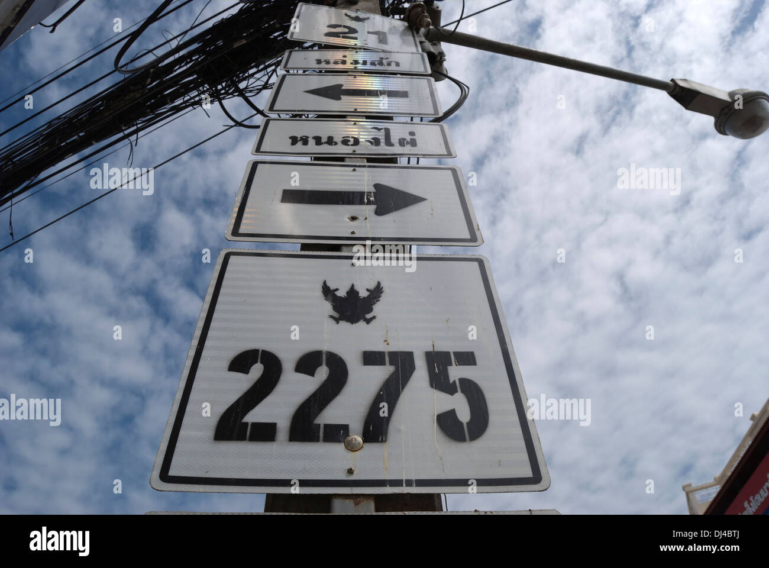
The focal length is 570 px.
- Can u tell how long the black arrow sign at (342, 197) is
Answer in metres. Round it. Digits only.
= 0.4
- How long would the number 2275 be if I held it up to a ruler in metres? Round it. Digits only.
= 0.4
- What's the length of the vector from the black arrow sign at (342, 197) to the street light arm at (543, 58) in metres? Round it. Digits only.
= 1.5
- Between the number 2275 and the black arrow sign at (342, 197), which is further from where the shot was taken?
= black arrow sign
